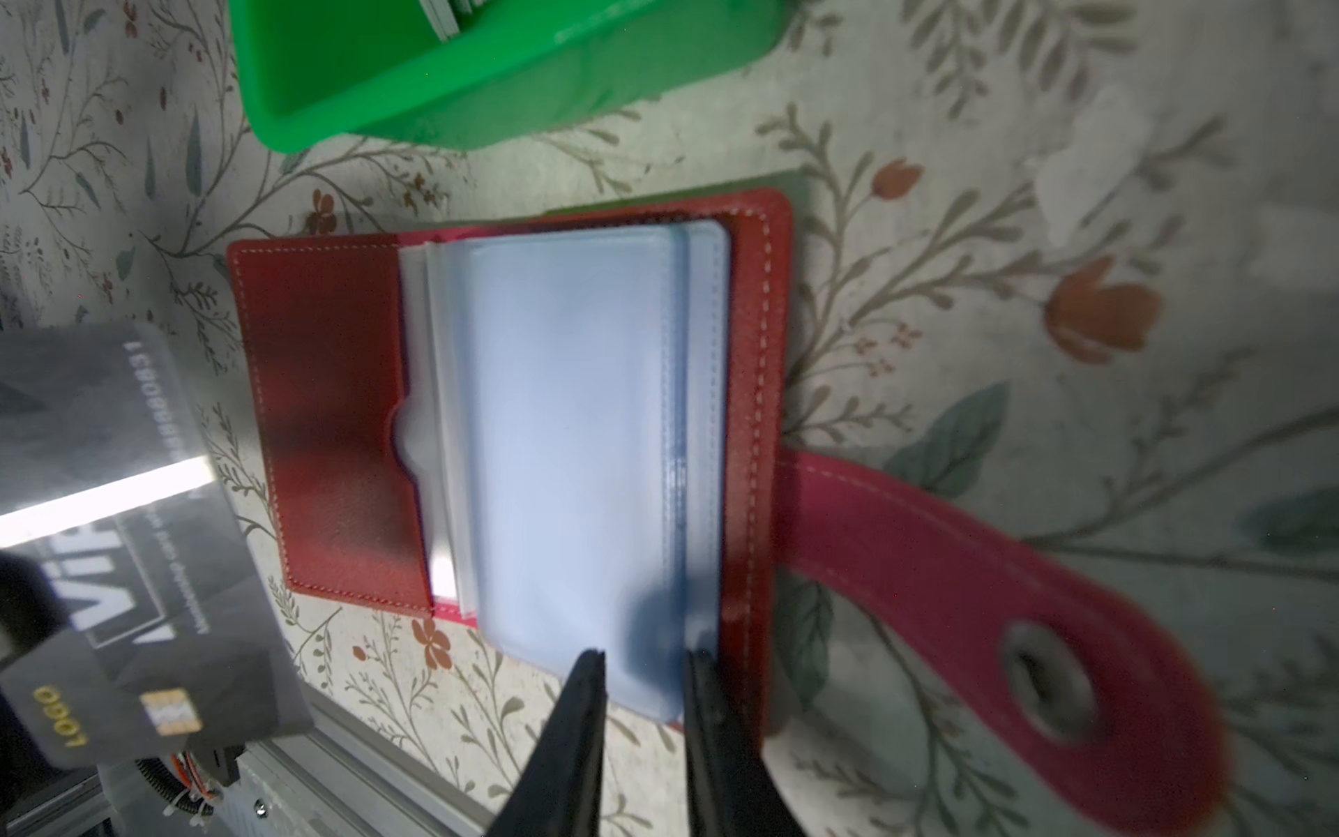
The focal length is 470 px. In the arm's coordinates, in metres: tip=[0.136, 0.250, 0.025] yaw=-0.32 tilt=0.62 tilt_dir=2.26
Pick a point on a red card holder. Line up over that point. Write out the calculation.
Red card holder: at (314, 289)
Going straight down, the gripper lands at: (652, 664)
Gap right in the image: about -0.101 m
Gap up in the image: about 0.075 m
Image right, in the arm's axes = (cos(yaw), sin(yaw)) = (cos(-0.32), sin(-0.32)) = (0.949, -0.315)
Image up, in the arm's axes = (-sin(yaw), cos(yaw)) = (0.315, 0.949)
Move = gap right * image right + gap up * image up = -0.101 * (0.949, -0.315) + 0.075 * (0.315, 0.949) = (-0.072, 0.103) m
Target = tip + move = (0.136, 0.250) + (-0.072, 0.103) = (0.064, 0.353) m
Distance to move = sqrt((-0.072)^2 + 0.103^2) = 0.126 m
Lined up already (within 0.02 m)? 0.126 >= 0.02, so no
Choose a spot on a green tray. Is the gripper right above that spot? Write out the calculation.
Green tray: at (341, 65)
Going straight down, the gripper lands at: (652, 664)
Gap right in the image: about -0.057 m
Gap up in the image: about 0.113 m
Image right, in the arm's axes = (cos(yaw), sin(yaw)) = (cos(-0.32), sin(-0.32)) = (0.949, -0.315)
Image up, in the arm's axes = (-sin(yaw), cos(yaw)) = (0.315, 0.949)
Move = gap right * image right + gap up * image up = -0.057 * (0.949, -0.315) + 0.113 * (0.315, 0.949) = (-0.018, 0.125) m
Target = tip + move = (0.136, 0.250) + (-0.018, 0.125) = (0.118, 0.375) m
Distance to move = sqrt((-0.018)^2 + 0.125^2) = 0.126 m
Lined up (within 0.02 m)? 0.126 >= 0.02, so no
